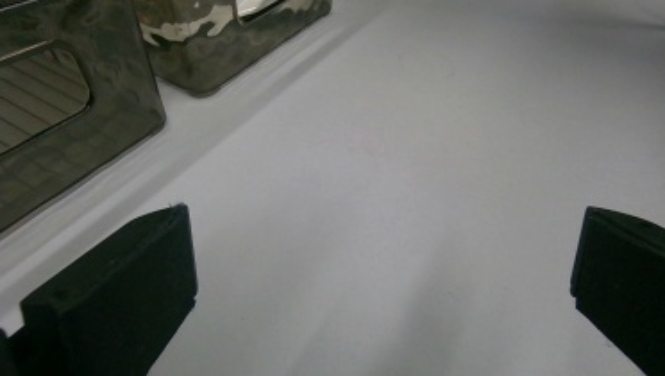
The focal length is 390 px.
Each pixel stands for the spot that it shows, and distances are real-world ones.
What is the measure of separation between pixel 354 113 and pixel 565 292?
14.4 cm

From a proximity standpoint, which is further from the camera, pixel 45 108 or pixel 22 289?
pixel 45 108

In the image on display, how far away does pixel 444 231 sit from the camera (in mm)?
180

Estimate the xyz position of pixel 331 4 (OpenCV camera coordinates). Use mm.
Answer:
(0, -146, 311)

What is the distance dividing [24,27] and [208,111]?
95mm

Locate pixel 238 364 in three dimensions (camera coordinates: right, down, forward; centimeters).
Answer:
(-3.3, 6.2, 13.7)

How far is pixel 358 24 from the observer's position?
1.002ft

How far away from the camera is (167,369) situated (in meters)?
0.14

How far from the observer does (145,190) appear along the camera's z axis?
186 mm

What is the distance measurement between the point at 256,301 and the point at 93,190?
9.7 cm

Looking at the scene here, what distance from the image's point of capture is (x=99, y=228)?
17.1cm

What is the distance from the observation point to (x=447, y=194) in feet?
0.64

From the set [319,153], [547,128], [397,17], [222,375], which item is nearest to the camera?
[222,375]

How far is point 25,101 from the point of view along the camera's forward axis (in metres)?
0.21

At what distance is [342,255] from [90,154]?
124 mm

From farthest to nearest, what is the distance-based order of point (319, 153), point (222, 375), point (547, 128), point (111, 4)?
point (547, 128)
point (319, 153)
point (111, 4)
point (222, 375)

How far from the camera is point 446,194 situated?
0.20 metres

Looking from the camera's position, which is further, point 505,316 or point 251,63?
point 251,63

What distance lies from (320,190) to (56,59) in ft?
0.61

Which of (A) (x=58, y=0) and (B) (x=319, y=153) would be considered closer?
(A) (x=58, y=0)

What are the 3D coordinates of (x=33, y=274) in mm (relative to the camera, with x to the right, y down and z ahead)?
(-117, 34, 155)

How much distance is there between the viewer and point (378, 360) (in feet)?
0.46

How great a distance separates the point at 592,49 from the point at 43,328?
38.2 cm
